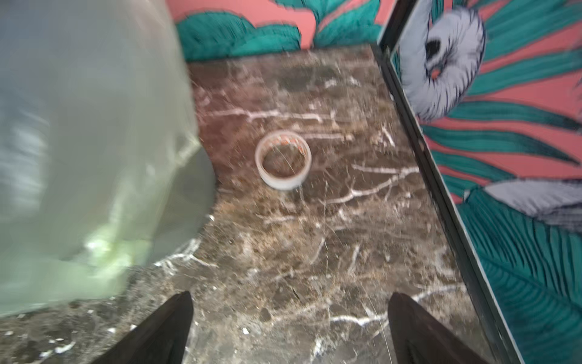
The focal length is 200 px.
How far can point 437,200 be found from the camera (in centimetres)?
34.5

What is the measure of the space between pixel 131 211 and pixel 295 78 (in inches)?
14.97

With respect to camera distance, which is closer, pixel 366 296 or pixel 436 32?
pixel 366 296

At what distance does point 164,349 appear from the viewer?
78 mm

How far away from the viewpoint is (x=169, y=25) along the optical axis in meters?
0.12

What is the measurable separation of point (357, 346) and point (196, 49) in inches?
23.41

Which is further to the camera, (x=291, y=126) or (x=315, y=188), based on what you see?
(x=291, y=126)

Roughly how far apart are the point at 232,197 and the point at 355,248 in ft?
0.68

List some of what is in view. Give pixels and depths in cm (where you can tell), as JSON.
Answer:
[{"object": "bagged bin", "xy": [79, 141]}, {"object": "tape roll", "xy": [284, 161], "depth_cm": 35.8}]

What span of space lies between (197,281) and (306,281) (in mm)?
156

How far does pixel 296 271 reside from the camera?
298 millimetres

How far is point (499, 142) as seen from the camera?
0.964 ft

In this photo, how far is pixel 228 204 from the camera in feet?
1.09

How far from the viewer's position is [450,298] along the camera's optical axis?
0.942 ft

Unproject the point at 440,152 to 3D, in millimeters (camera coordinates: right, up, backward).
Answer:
(298, 66, -398)

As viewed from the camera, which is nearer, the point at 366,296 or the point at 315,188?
the point at 366,296

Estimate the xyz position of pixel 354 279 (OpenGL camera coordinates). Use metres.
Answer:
(0.095, -0.123, -0.295)

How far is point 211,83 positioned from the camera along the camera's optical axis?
416 millimetres
